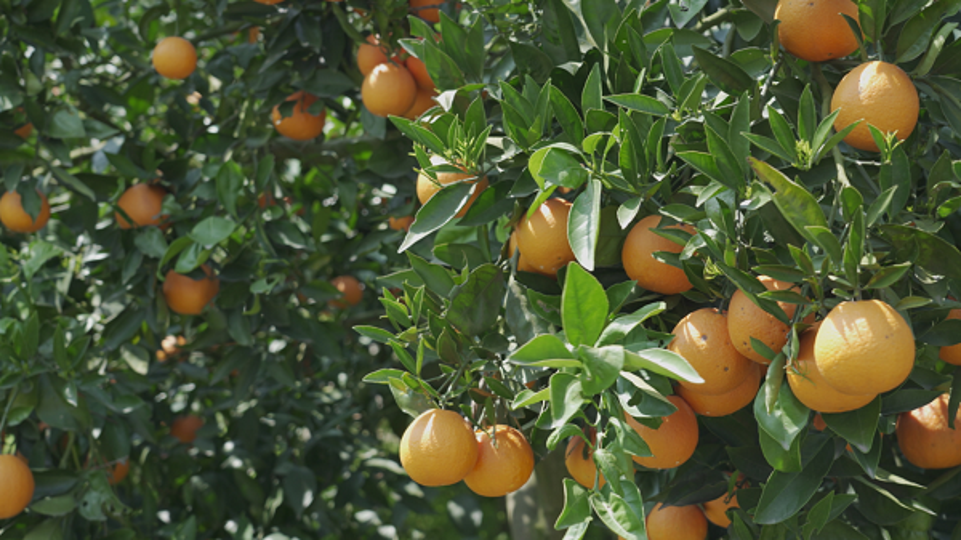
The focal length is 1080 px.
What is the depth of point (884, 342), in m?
0.810
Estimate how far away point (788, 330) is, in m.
0.882
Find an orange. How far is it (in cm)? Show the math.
Location: (875, 103)
Endpoints: (835, 120), (915, 88)
Apparent size = √((915 - 835)² + (120 - 88)²) = 86 px
True size ≈ 7.3 cm
Depth = focal length × true size / apparent size = 1080 × 7.3 / 86 = 91.7 cm
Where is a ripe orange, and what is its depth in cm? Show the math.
Location: (864, 348)
Endpoints: (814, 346), (913, 348)
Apparent size = √((913 - 814)² + (348 - 346)²) = 99 px
True size ≈ 7.5 cm
Depth = focal length × true size / apparent size = 1080 × 7.5 / 99 = 81.8 cm
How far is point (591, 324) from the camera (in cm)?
83.5
